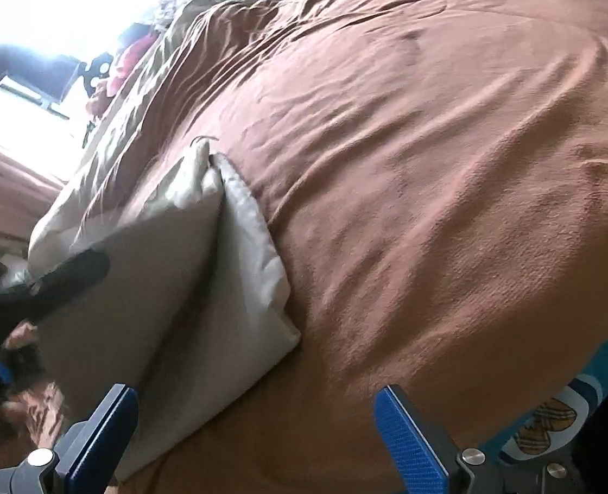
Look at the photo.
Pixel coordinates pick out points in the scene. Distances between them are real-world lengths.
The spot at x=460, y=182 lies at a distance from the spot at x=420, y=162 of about 3 cm.
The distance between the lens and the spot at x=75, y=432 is 7 cm.
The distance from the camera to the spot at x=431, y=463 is 7 cm.
